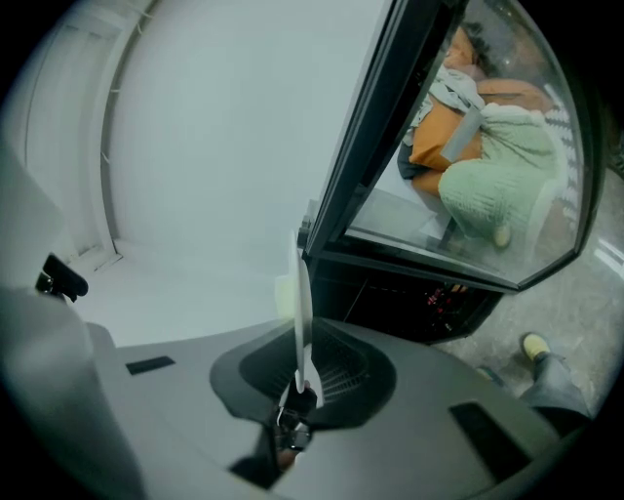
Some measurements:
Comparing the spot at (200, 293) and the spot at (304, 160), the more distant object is the spot at (200, 293).
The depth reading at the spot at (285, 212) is 28.2 inches.
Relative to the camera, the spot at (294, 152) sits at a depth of 23.5 inches.
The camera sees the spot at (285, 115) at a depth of 20.5 inches.
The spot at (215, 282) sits 35.8 inches from the camera.
